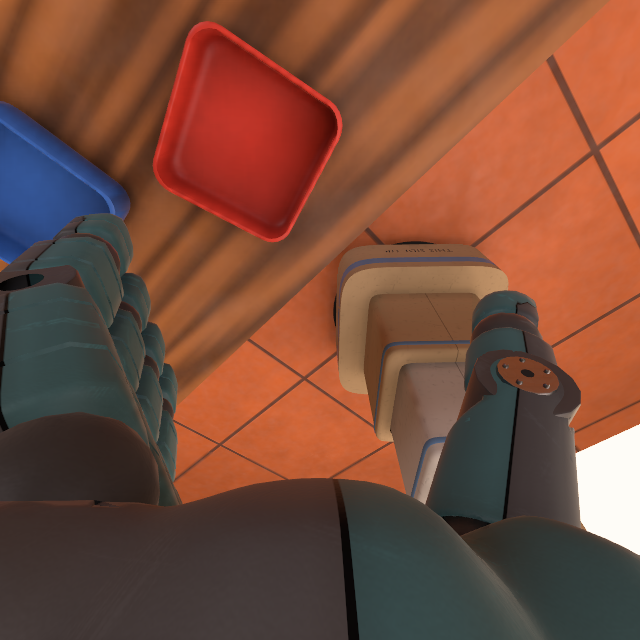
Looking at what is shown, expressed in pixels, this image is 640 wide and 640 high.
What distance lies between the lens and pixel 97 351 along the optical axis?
0.062 metres

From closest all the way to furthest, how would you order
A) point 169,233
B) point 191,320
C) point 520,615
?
point 520,615 < point 169,233 < point 191,320

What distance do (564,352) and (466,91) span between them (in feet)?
4.979

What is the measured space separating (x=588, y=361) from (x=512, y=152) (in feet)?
3.261

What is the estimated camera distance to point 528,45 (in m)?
0.209

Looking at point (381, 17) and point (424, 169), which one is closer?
point (381, 17)

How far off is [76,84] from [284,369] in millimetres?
1249

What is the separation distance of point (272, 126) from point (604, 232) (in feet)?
4.354

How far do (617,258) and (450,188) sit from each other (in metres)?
0.679

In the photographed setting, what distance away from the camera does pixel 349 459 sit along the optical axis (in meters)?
1.766

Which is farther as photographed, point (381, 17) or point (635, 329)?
point (635, 329)

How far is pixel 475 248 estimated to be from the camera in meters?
1.098

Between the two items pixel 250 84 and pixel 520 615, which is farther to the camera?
pixel 250 84

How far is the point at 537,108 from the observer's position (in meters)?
0.911

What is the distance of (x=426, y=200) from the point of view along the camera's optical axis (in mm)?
1040

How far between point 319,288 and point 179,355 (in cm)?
88.7

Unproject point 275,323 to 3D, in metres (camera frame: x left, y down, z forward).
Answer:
(0.171, 0.013, 1.281)

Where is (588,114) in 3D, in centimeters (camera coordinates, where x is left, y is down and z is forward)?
(-74.3, -56.8, 92.2)

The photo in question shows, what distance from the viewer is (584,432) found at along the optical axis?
1.683m

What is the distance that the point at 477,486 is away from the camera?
80 mm

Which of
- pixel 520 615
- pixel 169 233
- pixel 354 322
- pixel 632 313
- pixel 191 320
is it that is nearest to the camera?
pixel 520 615

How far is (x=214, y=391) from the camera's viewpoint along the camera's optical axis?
1472 mm

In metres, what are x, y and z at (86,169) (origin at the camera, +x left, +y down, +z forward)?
(0.159, -0.102, 0.227)
